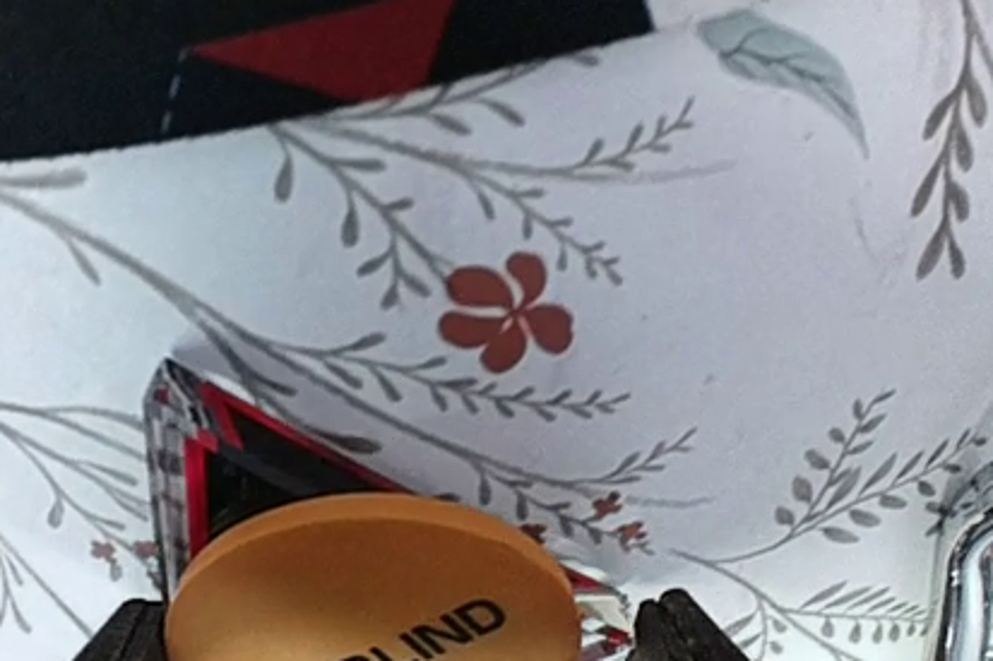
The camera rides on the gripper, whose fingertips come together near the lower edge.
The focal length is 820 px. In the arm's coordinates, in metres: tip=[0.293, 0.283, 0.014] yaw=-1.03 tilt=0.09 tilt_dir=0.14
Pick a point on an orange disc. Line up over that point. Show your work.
Orange disc: pixel (352, 628)
Going straight down, the gripper lands at: (407, 640)
Offset right in the picture ≈ -0.006 m
Offset up in the picture ≈ 0.012 m
Picture right, in the arm's axes = (cos(yaw), sin(yaw)) = (cos(-1.03), sin(-1.03)) = (0.515, -0.857)
Picture up, in the arm's axes = (-sin(yaw), cos(yaw)) = (0.857, 0.515)
Move = offset right × picture right + offset up × picture up = -0.006 × (0.515, -0.857) + 0.012 × (0.857, 0.515) = (0.007, 0.011) m
Target = tip + move = (0.293, 0.283) + (0.007, 0.011) = (0.300, 0.294) m
Length of the move = √(0.007² + 0.011²) = 0.013 m
Lined up already (within 0.02 m)? 0.013 < 0.02, so yes
